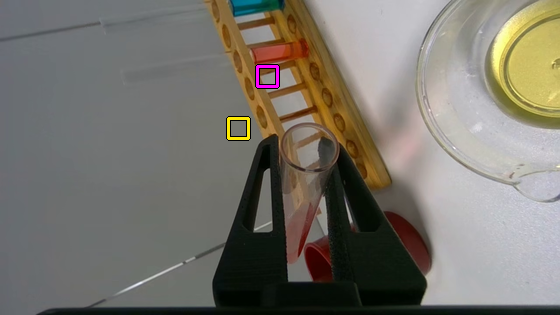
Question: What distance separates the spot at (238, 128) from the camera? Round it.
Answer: 47 centimeters

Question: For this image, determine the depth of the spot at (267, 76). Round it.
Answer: 44 centimeters

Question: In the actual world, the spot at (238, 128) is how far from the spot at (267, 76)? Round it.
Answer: 10 centimeters

